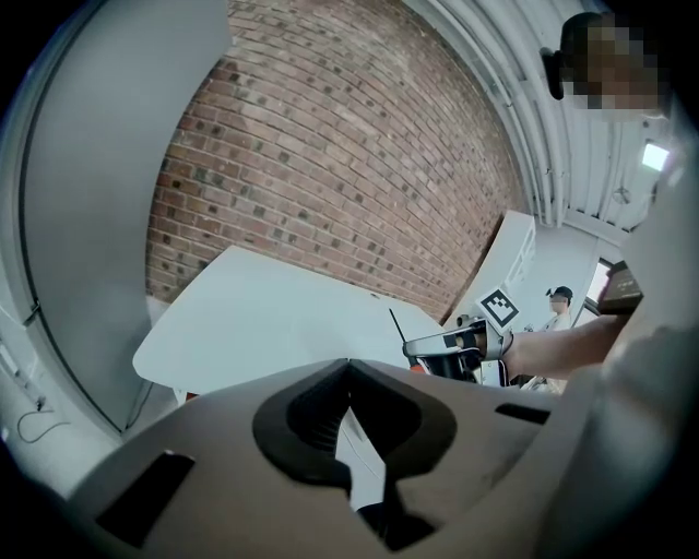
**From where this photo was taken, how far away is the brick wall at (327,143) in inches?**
22.3

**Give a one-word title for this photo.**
Workspace

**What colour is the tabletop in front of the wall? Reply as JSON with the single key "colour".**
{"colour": "white"}

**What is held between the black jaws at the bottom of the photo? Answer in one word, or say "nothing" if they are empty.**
Nothing

